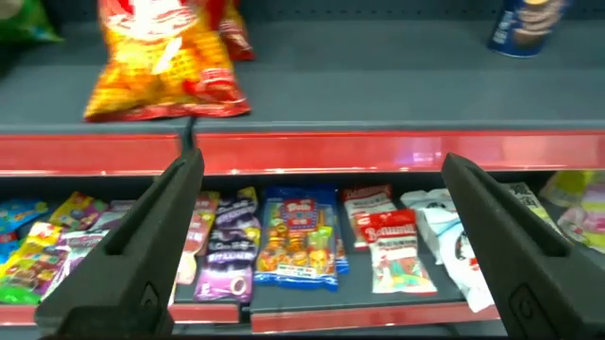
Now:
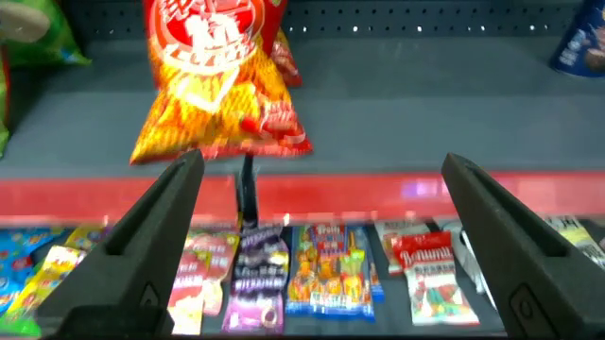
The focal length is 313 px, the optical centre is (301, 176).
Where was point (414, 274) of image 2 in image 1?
[378, 248]
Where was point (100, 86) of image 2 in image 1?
[69, 61]
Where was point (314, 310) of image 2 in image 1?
[280, 280]
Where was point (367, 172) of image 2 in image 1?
[295, 130]
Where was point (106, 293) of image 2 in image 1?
on the gripper
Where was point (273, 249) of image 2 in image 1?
[246, 226]
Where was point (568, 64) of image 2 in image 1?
[500, 43]
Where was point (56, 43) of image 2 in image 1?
[28, 22]
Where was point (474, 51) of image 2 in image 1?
[422, 33]
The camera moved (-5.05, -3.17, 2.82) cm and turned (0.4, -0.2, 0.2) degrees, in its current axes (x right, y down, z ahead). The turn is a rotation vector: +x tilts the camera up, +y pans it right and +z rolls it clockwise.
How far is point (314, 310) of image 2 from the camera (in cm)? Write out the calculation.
Same point in image 1: (280, 280)
Lens distortion: small
Corrected for the turn = (280, 280) rotated by (-0.4, 0.2, -0.2) degrees = (281, 282)
Parallax in x = 281 − 314 = -33 px
Pixels from centre = 281 − 301 = -20 px
Depth = (focal length × move right − pixels from centre × move ahead) / parallax = (313 × (-5.05) − (-20) × 2.82) / (-33) = (-1580.65 − (-56.4)) / (-33) = -1524.25 / (-33) = 46.2 cm
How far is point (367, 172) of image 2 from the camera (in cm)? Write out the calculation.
Same point in image 1: (295, 130)
Lens distortion: small
Corrected for the turn = (295, 130) rotated by (-0.4, 0.2, -0.2) degrees = (296, 132)
Parallax in x = 296 − 367 = -71 px
Pixels from centre = 296 − 301 = -5 px
Depth = (focal length × move right − pixels from centre × move ahead) / parallax = (313 × (-5.05) − (-5) × 2.82) / (-71) = (-1580.65 − (-14.1)) / (-71) = -1566.55 / (-71) = 22.1 cm
